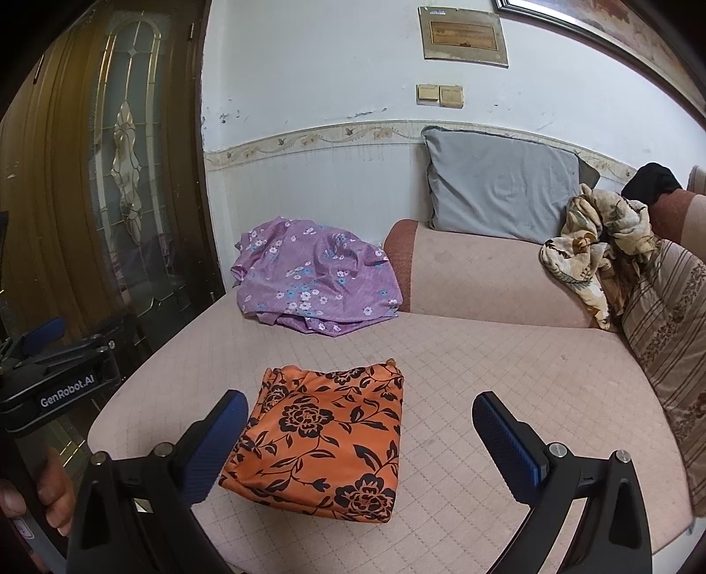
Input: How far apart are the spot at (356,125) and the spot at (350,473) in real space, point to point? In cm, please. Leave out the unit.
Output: 107.8
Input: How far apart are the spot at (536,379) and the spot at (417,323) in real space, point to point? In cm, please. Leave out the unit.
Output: 35.1
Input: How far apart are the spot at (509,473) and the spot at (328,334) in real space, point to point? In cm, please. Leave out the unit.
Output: 61.4
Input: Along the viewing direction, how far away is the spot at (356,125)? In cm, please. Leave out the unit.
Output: 86.5
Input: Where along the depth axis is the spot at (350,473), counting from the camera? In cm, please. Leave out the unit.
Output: 30.2
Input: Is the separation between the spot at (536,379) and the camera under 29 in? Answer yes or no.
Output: yes
